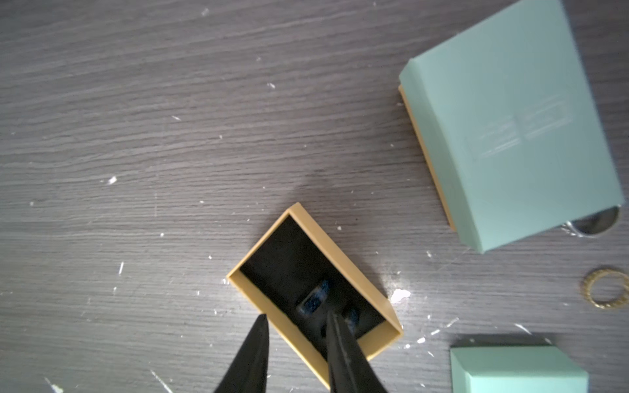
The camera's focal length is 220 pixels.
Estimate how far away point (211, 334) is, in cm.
15.1
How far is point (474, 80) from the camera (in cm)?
8.3
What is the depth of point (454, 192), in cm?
9.7
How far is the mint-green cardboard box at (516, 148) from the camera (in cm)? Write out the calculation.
Physical span ≈ 7.7 cm
Opposite edges: (474, 26), (544, 230)
Span in pixels = √((544 − 474)² + (230 − 26)²) = 216 px
Depth = focal length × physical span ÷ span in pixels = 220 × 7.7 ÷ 216 = 7.8 cm
